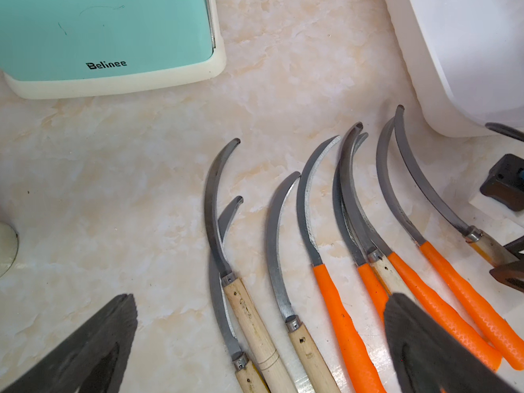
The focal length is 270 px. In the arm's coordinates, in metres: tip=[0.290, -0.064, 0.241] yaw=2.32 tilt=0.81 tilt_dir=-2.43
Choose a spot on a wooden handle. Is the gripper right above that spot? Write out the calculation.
Wooden handle: at (268, 361)
Going straight down, the gripper lands at: (248, 276)
Error right in the image ~ 0.020 m
Error up in the image ~ -0.072 m
Image right, in the arm's axes = (cos(yaw), sin(yaw)) = (cos(2.32), sin(2.32)) = (-0.681, 0.732)
Image up, in the arm's axes = (-sin(yaw), cos(yaw)) = (-0.732, -0.681)
Move = error right * image right + error up * image up = 0.020 * (-0.681, 0.732) + (-0.072) * (-0.732, -0.681) = (0.039, 0.064) m
Target = tip + move = (0.290, -0.064) + (0.039, 0.064) = (0.329, 0.000) m
Distance to move = sqrt(0.039**2 + 0.064**2) = 0.075 m
Lined up (within 0.02 m)? 0.075 >= 0.02, so no
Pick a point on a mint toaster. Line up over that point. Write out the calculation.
Mint toaster: at (88, 11)
Going straight down, the gripper lands at: (248, 276)
Error right in the image ~ -0.154 m
Error up in the image ~ 0.222 m
Image right, in the arm's axes = (cos(yaw), sin(yaw)) = (cos(2.32), sin(2.32)) = (-0.681, 0.732)
Image up, in the arm's axes = (-sin(yaw), cos(yaw)) = (-0.732, -0.681)
Move = error right * image right + error up * image up = -0.154 * (-0.681, 0.732) + 0.222 * (-0.732, -0.681) = (-0.058, -0.264) m
Target = tip + move = (0.290, -0.064) + (-0.058, -0.264) = (0.232, -0.328) m
Distance to move = sqrt((-0.058)**2 + (-0.264)**2) = 0.270 m
Lined up already (within 0.02 m)? 0.270 >= 0.02, so no
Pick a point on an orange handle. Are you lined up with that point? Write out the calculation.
Orange handle: at (517, 351)
Going straight down, the gripper lands at: (248, 276)
Error right in the image ~ 0.294 m
Error up in the image ~ -0.071 m
Image right, in the arm's axes = (cos(yaw), sin(yaw)) = (cos(2.32), sin(2.32)) = (-0.681, 0.732)
Image up, in the arm's axes = (-sin(yaw), cos(yaw)) = (-0.732, -0.681)
Move = error right * image right + error up * image up = 0.294 * (-0.681, 0.732) + (-0.071) * (-0.732, -0.681) = (-0.148, 0.264) m
Target = tip + move = (0.290, -0.064) + (-0.148, 0.264) = (0.142, 0.200) m
Distance to move = sqrt((-0.148)**2 + 0.264**2) = 0.303 m
Lined up (within 0.02 m)? 0.303 >= 0.02, so no
